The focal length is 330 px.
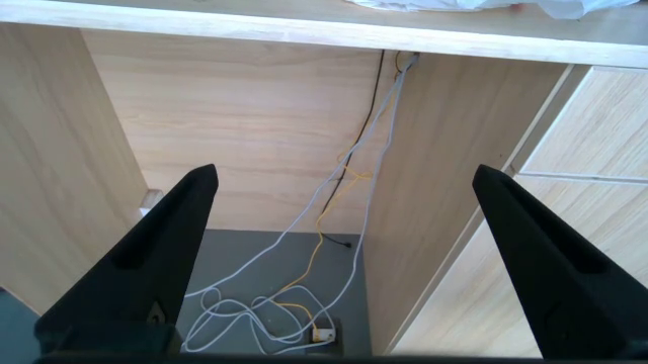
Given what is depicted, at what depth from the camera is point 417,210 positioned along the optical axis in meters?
0.652

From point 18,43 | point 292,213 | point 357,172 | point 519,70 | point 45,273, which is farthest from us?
point 292,213

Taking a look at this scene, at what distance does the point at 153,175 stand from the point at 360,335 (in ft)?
2.566

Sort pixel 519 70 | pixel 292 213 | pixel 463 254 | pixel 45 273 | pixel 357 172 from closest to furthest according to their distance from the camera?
pixel 519 70
pixel 463 254
pixel 45 273
pixel 357 172
pixel 292 213

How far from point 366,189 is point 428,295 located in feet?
1.631

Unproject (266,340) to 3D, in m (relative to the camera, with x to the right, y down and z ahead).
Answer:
(-0.168, 0.429, 0.986)

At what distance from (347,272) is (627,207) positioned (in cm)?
79.5

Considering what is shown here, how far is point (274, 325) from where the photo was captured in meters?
1.012

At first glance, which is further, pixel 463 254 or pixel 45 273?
pixel 45 273

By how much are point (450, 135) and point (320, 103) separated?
382 mm

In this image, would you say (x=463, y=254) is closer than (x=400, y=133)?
Yes

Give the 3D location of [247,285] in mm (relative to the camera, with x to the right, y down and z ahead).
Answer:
(-246, 298, 1081)

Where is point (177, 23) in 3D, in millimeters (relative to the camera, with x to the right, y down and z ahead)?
(-116, -134, 266)

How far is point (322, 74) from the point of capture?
76.8cm

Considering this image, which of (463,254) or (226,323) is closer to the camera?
(463,254)

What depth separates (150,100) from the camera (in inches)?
32.56

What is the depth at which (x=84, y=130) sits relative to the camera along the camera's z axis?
744mm

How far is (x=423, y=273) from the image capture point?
0.602m

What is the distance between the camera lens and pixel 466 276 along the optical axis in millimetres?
526

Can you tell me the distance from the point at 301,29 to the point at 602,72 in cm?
25.6

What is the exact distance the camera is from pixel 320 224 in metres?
1.172

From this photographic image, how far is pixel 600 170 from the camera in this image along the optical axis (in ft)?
1.191

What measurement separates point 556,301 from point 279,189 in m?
0.988
